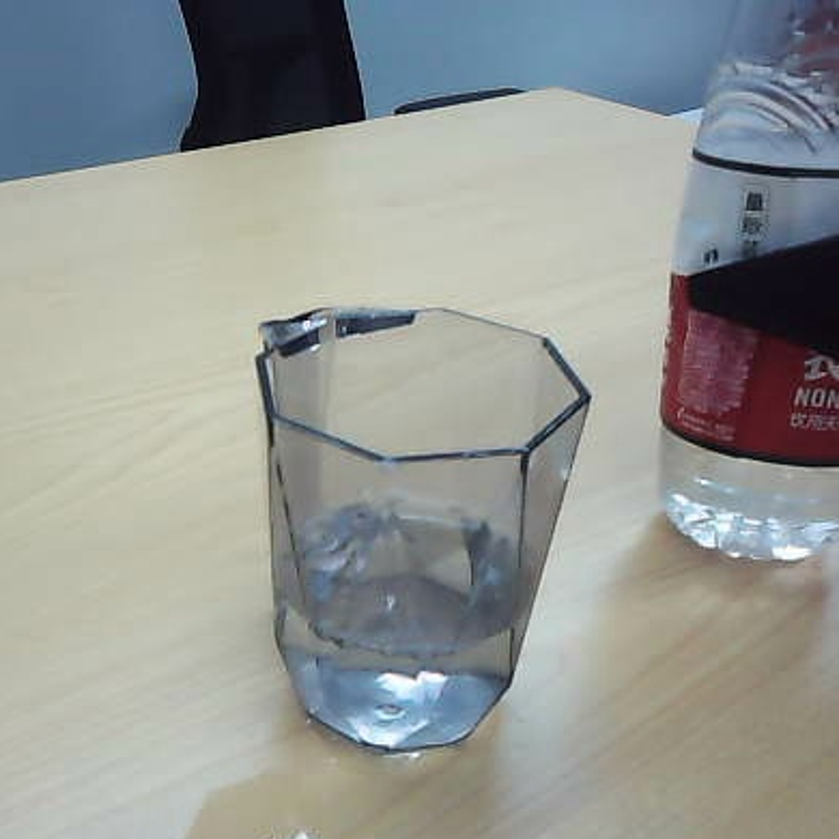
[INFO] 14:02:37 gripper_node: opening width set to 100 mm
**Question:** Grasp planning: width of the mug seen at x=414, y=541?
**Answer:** Around 7.0 centimetres.

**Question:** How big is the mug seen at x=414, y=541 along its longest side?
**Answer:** Around 12.1 centimetres.

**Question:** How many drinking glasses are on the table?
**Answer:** There is one drinking glass.

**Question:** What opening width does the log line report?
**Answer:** 100 mm

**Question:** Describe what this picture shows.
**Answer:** A clear, faceted drinking glass stands on a light wooden table beside a plastic bottle with a red label, with a dark chair behind the table.

